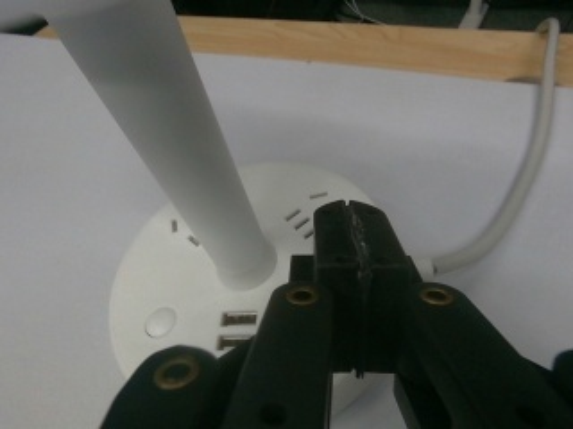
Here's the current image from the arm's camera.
Operator: Guess how far the surface at [367, 27] is from the lens. Report lengths in centimetres.
Robot: ~34.5 centimetres
Operator: What's the spatial distance between the surface at [367, 27] and the round button seen at [162, 322]? Report lengths in centimetres.
Robot: ~31.2 centimetres
Operator: I need to know which is nearer the camera, the surface at [20, 304] or the round button seen at [162, 322].
Robot: The round button seen at [162, 322]
Operator: What's the camera's distance to the surface at [570, 258]? Report lengths in centimetres.
Robot: ~15.7 centimetres
Operator: the surface at [228, 279] vs the surface at [371, 58], which is further away
Robot: The surface at [371, 58]
